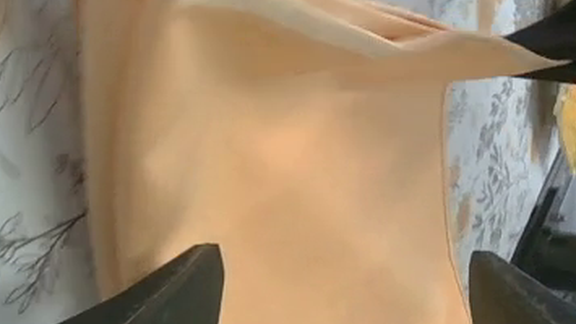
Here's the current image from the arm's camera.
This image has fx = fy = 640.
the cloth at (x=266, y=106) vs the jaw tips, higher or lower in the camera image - higher
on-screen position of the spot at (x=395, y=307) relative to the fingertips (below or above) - below
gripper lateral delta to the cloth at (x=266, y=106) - left: 1.0 inches
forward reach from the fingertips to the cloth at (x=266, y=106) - 2.7 inches
